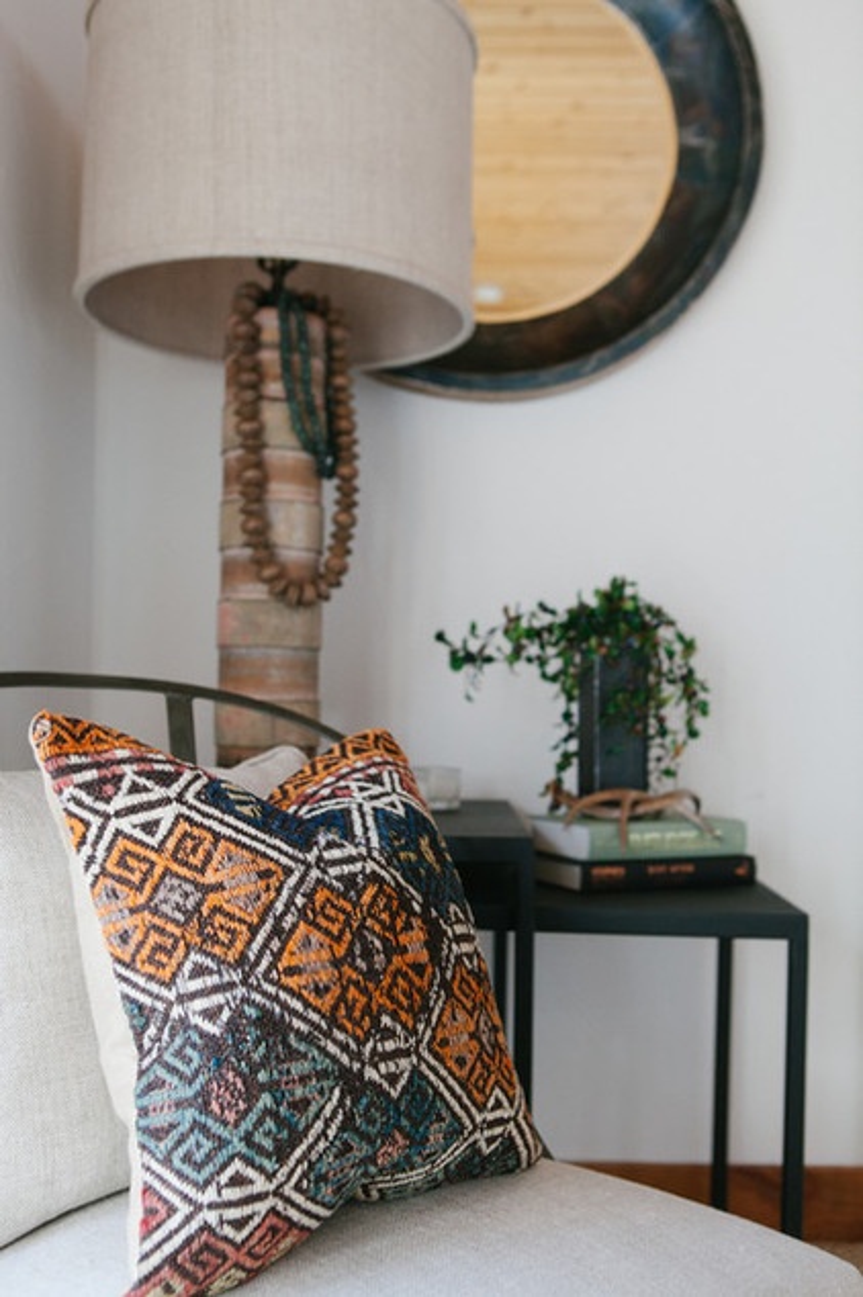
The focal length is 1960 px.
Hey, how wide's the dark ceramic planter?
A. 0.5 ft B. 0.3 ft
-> B.
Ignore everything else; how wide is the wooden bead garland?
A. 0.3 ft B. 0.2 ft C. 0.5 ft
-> C.
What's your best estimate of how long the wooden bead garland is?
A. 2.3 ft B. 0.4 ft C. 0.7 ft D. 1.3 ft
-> D.
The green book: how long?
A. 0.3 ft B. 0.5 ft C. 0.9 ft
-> C.
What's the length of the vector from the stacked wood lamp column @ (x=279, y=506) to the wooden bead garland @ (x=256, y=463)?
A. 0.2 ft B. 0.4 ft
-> A.
